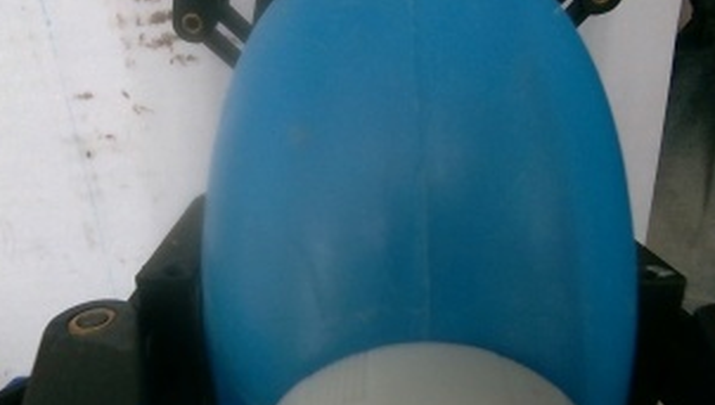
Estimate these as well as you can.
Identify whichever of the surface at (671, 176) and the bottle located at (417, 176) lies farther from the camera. the surface at (671, 176)
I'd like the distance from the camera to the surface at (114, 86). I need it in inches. 10.1 in
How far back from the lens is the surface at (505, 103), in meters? 0.072 m
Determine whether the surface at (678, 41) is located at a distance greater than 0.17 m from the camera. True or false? true
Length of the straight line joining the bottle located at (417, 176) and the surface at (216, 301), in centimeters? 3.4 cm
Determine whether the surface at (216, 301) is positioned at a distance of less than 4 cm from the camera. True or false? false
